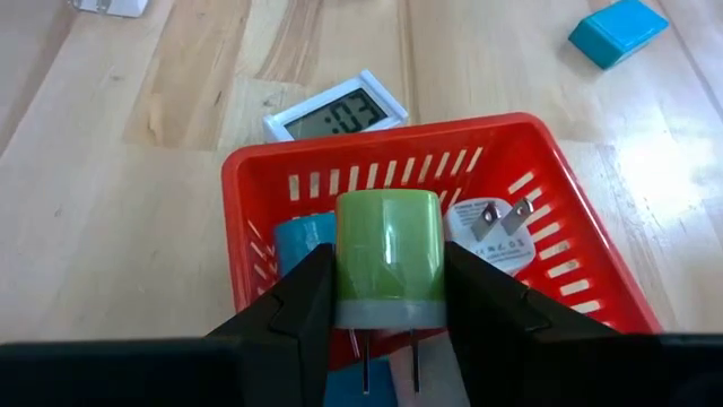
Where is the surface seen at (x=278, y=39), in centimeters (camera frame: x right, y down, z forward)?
(-4.7, -9.3, 21.3)

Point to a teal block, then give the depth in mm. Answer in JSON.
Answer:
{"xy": [616, 27], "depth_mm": 242}

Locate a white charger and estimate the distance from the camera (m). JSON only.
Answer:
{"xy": [490, 226], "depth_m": 0.124}

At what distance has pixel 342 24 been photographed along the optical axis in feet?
0.744

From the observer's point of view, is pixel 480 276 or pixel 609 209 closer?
pixel 480 276

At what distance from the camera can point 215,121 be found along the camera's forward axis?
18.2 cm

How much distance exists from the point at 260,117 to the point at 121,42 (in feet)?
0.289

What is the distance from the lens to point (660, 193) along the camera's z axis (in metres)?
0.205

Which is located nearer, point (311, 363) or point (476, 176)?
point (311, 363)

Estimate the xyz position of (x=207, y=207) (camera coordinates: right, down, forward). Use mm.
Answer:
(-67, 3, 162)

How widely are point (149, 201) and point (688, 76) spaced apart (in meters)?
0.347

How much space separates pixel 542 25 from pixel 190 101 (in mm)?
238

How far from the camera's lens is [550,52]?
245mm

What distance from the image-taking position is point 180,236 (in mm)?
154

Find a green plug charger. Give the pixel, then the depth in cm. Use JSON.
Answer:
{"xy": [389, 244], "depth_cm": 9.1}

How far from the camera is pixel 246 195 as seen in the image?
0.111m

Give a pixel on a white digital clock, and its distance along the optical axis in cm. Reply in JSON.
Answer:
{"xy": [337, 113], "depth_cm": 17.5}

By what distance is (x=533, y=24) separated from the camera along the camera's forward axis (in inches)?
10.07

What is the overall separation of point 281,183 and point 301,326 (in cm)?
6.4

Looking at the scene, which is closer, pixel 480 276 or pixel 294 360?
pixel 294 360

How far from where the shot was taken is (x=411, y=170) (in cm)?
13.1
